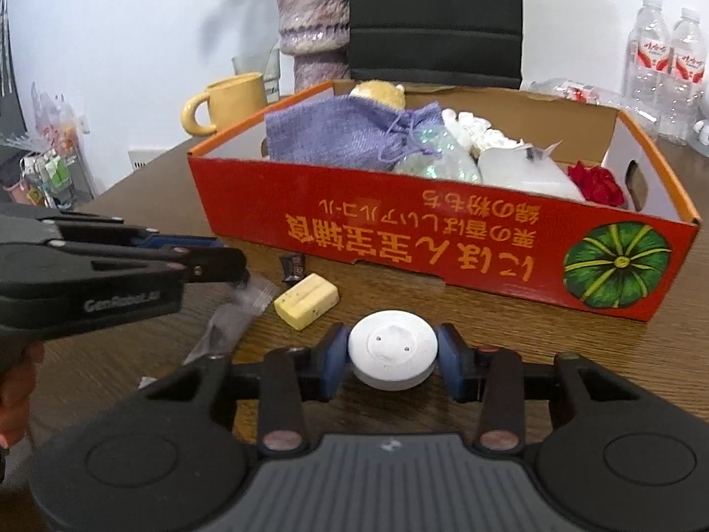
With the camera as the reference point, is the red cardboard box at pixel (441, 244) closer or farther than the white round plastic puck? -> farther
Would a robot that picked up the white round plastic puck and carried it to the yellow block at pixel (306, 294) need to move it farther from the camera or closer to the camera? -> farther
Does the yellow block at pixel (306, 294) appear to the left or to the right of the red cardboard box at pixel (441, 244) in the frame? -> left
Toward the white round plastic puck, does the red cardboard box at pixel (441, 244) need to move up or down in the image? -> down
